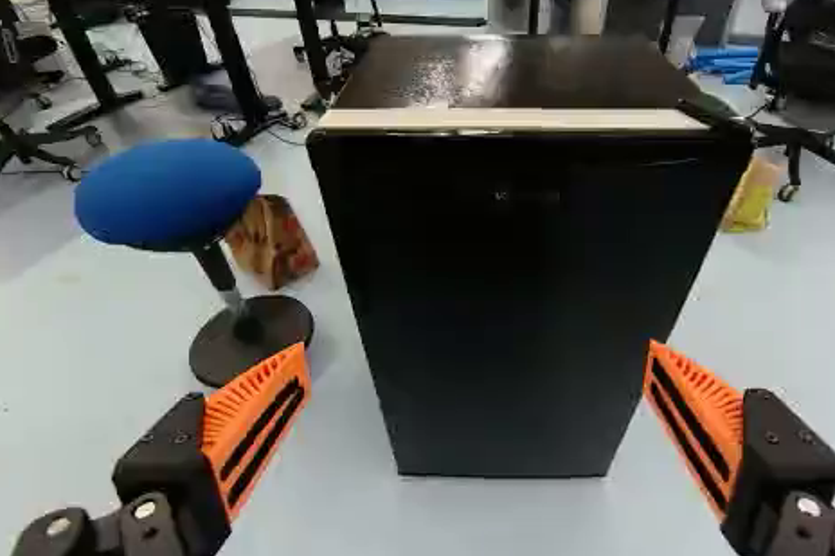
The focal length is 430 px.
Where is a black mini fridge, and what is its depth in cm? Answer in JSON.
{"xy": [499, 306], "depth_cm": 58.5}
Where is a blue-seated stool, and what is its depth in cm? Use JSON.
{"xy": [166, 195], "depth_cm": 75.3}
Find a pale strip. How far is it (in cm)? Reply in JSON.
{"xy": [510, 121], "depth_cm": 47.0}
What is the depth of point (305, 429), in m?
1.029
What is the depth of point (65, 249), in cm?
155.9
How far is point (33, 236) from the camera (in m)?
1.621
